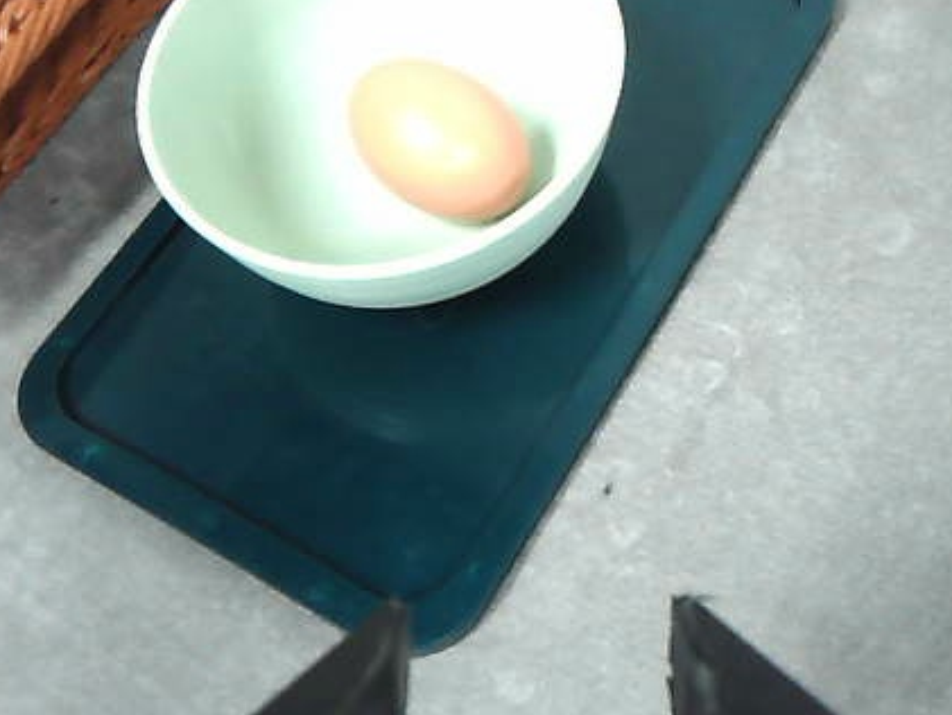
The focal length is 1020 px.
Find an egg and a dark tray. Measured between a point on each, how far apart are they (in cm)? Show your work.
Egg: pixel (433, 130), depth ~ 29.3 cm
Dark tray: pixel (367, 458), depth ~ 29.8 cm
Offset across the image ~ 9.6 cm
Depth offset = 29.8 - 29.3 = 0.5 cm
Total distance = sqrt(offset across the image**2 + depth offset**2) = sqrt(9.6**2 + 0.5**2) = 9.6 cm
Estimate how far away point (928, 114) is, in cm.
32.8
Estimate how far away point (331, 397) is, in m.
0.31
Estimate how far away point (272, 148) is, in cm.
32.3
